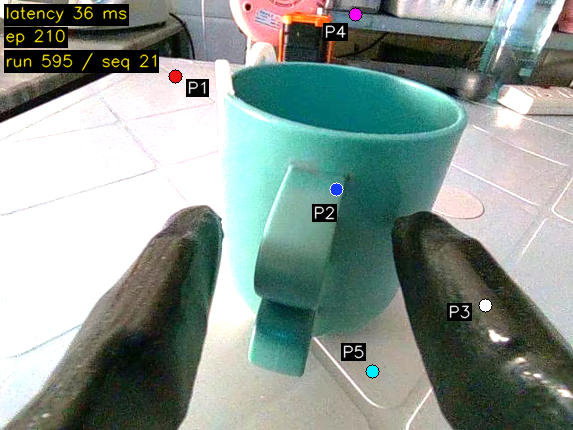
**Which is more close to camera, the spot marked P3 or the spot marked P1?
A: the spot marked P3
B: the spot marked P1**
A

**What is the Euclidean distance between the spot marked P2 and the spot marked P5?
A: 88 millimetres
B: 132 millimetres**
A

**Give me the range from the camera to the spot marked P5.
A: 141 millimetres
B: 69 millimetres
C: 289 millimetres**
A

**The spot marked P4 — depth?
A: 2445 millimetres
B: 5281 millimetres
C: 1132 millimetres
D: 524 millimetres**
D

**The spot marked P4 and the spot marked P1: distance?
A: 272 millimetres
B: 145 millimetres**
A

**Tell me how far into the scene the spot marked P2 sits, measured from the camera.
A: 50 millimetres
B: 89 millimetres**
B

